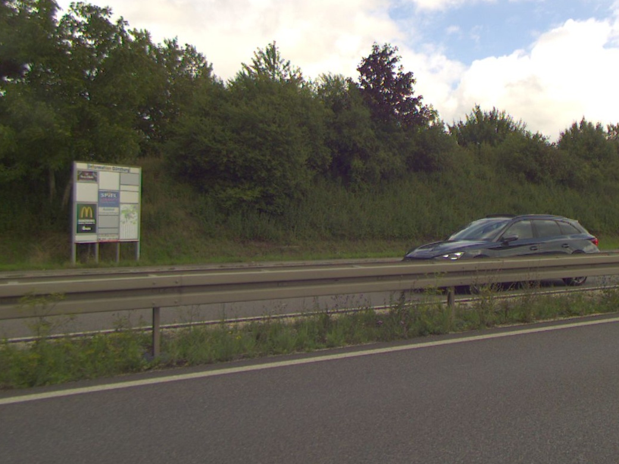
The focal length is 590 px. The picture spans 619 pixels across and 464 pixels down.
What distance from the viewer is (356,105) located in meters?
31.1

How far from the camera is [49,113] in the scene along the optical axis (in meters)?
19.6

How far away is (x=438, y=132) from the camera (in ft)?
119

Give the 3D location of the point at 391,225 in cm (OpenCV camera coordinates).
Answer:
(410, -30, 2880)

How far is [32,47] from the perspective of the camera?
2203cm

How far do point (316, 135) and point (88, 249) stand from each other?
12.3m

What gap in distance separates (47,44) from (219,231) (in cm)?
934

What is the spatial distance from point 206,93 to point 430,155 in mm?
14351

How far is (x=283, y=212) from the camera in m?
27.3

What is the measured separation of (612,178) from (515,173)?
10.5m

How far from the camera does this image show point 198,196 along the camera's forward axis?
86.5ft

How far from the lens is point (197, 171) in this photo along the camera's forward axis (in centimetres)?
2862

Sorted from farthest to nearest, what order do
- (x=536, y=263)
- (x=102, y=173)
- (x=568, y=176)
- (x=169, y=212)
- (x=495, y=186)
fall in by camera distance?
1. (x=568, y=176)
2. (x=495, y=186)
3. (x=169, y=212)
4. (x=102, y=173)
5. (x=536, y=263)

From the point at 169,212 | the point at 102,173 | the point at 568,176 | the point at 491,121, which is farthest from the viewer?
the point at 491,121

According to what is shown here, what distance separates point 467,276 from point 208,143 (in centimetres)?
2023

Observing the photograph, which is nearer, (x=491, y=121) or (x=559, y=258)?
(x=559, y=258)

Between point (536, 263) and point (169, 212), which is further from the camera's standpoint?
point (169, 212)

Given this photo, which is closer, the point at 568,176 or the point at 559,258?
the point at 559,258

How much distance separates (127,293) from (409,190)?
27.4 metres

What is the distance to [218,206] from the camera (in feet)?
86.5

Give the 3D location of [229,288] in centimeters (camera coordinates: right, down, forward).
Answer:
(-83, 57, 632)

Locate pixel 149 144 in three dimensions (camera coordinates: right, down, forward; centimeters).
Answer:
(-899, -479, 3353)

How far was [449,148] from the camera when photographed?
36.8 m
